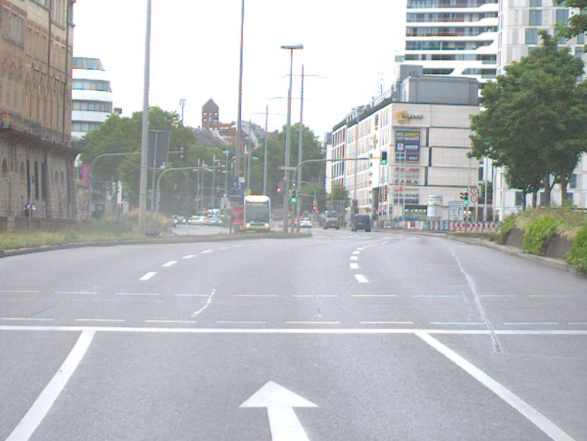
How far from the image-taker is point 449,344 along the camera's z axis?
2045 cm

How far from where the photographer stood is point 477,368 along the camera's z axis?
18.2 metres

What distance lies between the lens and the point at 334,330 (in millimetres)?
22333

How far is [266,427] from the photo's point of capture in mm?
14230

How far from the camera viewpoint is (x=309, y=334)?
21952 millimetres
